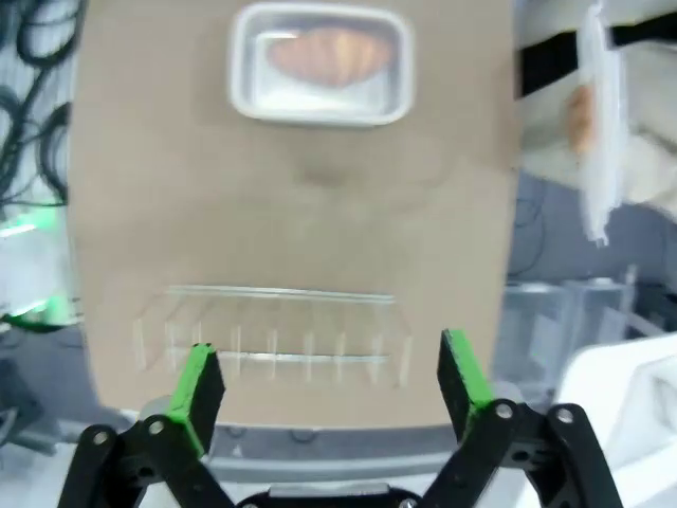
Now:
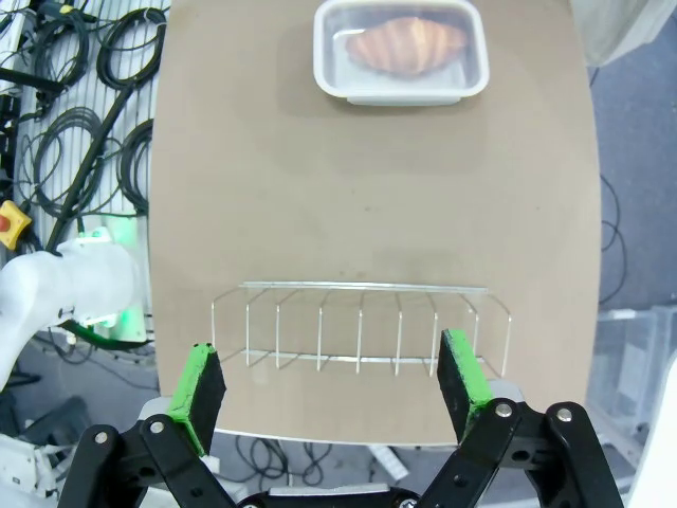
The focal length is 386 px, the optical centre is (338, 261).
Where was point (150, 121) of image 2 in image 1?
[69, 104]
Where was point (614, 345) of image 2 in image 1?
[525, 314]
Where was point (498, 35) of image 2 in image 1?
[432, 46]
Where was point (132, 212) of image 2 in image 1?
[52, 200]
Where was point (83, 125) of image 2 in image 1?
[2, 105]
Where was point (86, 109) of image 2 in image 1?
[5, 87]
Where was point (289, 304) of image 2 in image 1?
[211, 306]
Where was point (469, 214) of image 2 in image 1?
[379, 228]
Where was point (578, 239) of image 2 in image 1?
[484, 254]
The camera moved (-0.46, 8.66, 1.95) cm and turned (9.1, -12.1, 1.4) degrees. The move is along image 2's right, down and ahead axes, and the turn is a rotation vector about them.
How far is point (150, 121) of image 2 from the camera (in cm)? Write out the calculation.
Match in image 1: (69, 104)
Lens distortion: too large to triangulate
Depth by eye ≈ 60.5 cm
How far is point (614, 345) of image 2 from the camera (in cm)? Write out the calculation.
Match in image 1: (525, 314)
Lens distortion: too large to triangulate
Depth by eye ≈ 124.0 cm
